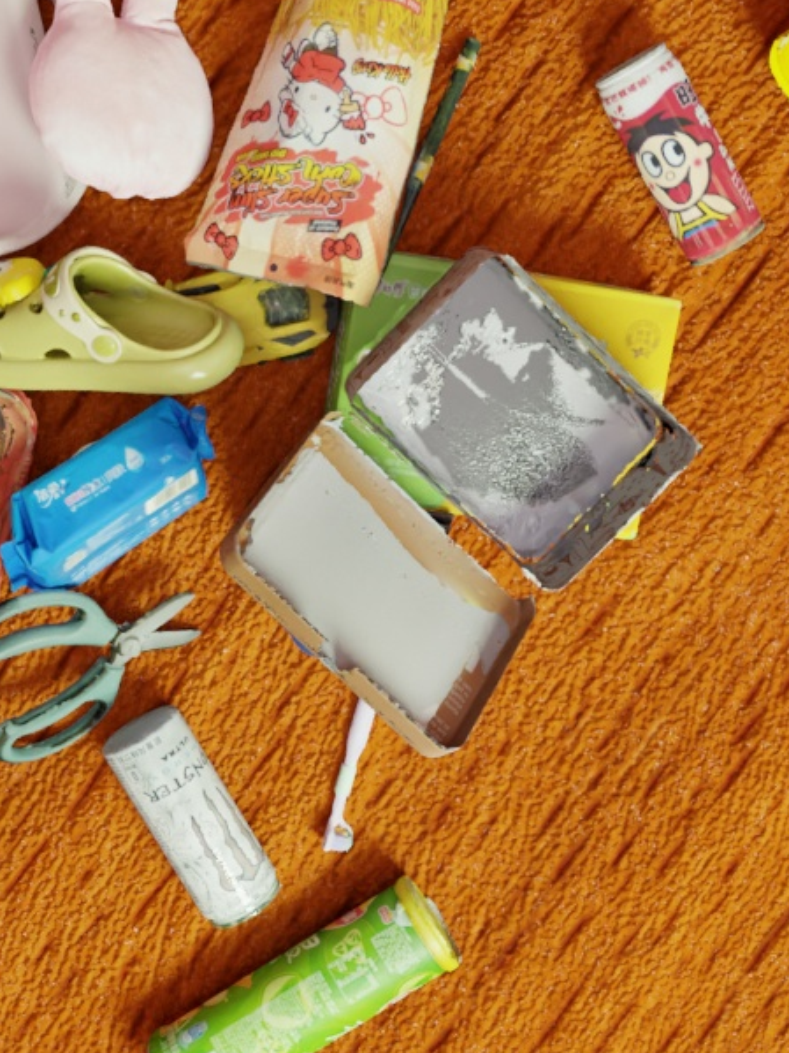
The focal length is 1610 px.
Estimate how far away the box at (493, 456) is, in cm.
94.1
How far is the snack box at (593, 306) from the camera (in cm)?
103.2
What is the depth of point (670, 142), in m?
0.994
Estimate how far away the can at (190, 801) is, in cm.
107.7
